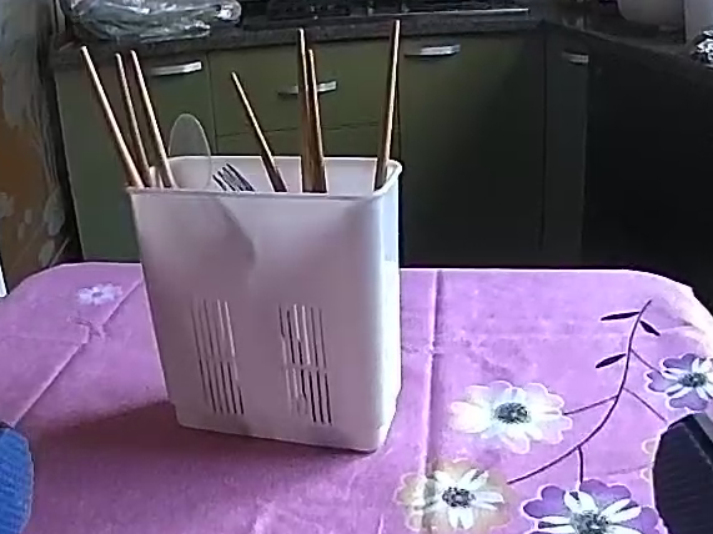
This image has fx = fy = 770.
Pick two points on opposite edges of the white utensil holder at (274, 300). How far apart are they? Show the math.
Real size: about 15.8 cm
Edges: (264, 167), (264, 437)
Apparent size = 437 - 167 = 270 px
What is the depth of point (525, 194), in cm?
205.7
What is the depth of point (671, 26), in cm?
150.2
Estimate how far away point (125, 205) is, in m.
1.986
